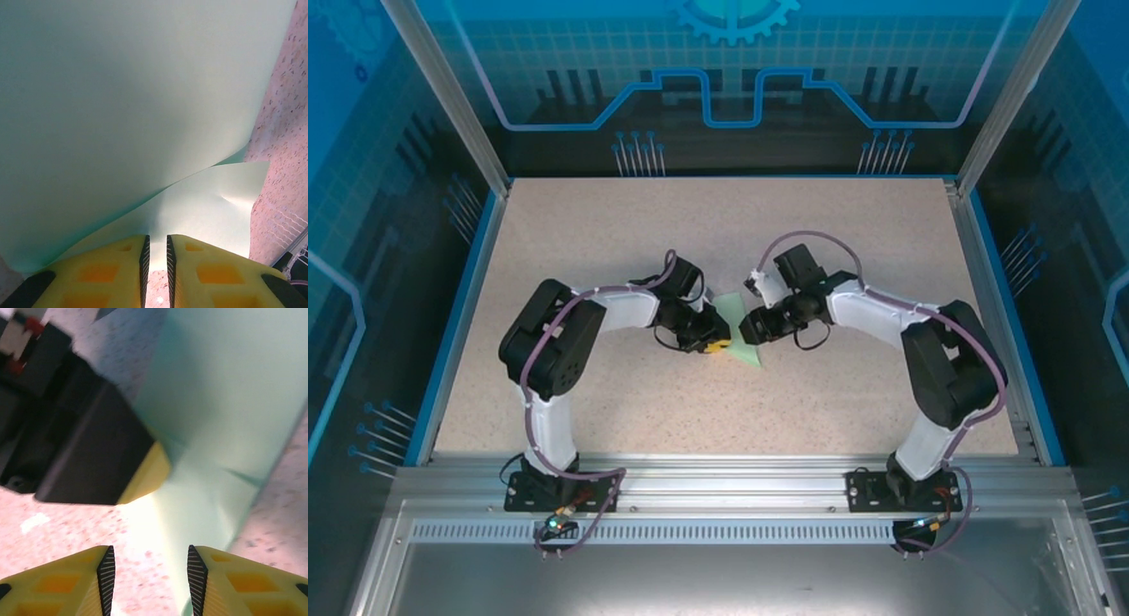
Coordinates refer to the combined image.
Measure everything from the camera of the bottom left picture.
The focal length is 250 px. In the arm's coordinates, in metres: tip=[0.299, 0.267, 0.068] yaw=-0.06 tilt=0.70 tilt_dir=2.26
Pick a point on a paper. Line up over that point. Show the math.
Paper: at (230, 391)
Going straight down, the gripper lands at: (203, 526)
Gap right in the image ≈ 0.018 m
Gap up in the image ≈ 0.075 m
Image right, in the arm's axes = (cos(yaw), sin(yaw)) = (cos(-0.06), sin(-0.06)) = (0.998, -0.060)
Image up, in the arm's axes = (-sin(yaw), cos(yaw)) = (0.060, 0.998)
Move = gap right × image right + gap up × image up = 0.018 × (0.998, -0.060) + 0.075 × (0.060, 0.998) = (0.022, 0.074) m
Target = tip + move = (0.299, 0.267) + (0.022, 0.074) = (0.321, 0.341) m
Distance to move = √(0.022² + 0.074²) = 0.077 m
Lined up before moving (within 0.02 m)? 0.077 ≥ 0.02, so no
